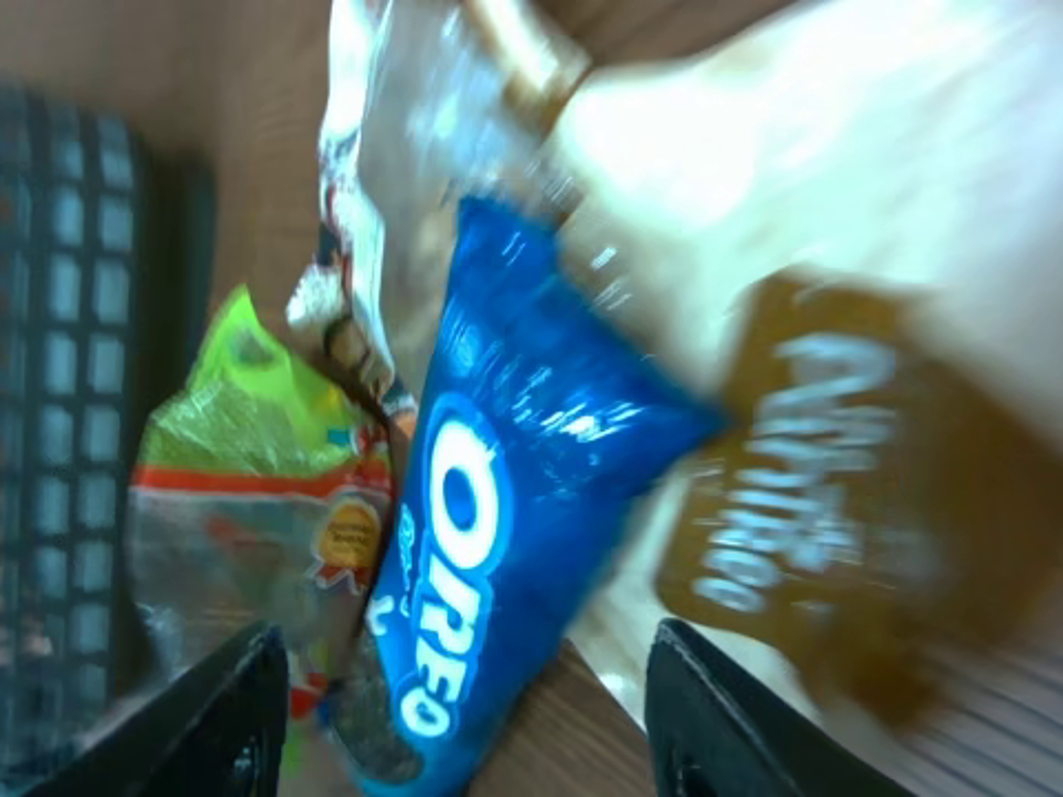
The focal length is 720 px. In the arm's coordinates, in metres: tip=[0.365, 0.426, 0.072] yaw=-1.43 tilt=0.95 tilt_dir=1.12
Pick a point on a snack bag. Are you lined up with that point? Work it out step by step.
Snack bag: pixel (554, 428)
Spot straight below the gripper: (672, 601)
Offset right in the picture ≈ -0.004 m
Offset up in the picture ≈ 0.031 m
Picture right, in the arm's axes = (cos(yaw), sin(yaw)) = (cos(-1.43), sin(-1.43)) = (0.140, -0.990)
Picture up, in the arm's axes = (-sin(yaw), cos(yaw)) = (0.990, 0.140)
Move = offset right × picture right + offset up × picture up = -0.004 × (0.140, -0.990) + 0.031 × (0.990, 0.140) = (0.030, 0.008) m
Target = tip + move = (0.365, 0.426) + (0.030, 0.008) = (0.395, 0.434) m
Length of the move = √(0.030² + 0.008²) = 0.031 m
Lined up (within 0.02 m)? 0.031 ≥ 0.02, so no
